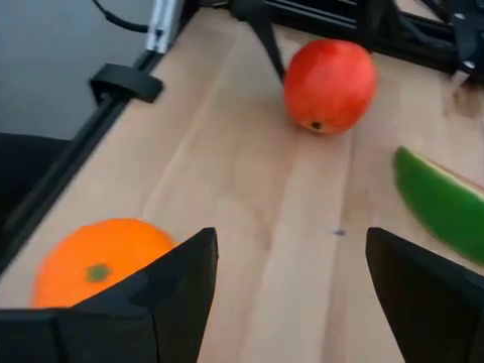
Operator: Relative to the gripper, how far over to the left or right is the watermelon slice at 479,218? Round it.
Robot: Right 5 in.
Operator: What is the distance between the camera and the watermelon slice at 479,218? Round it.
Robot: 9 in.
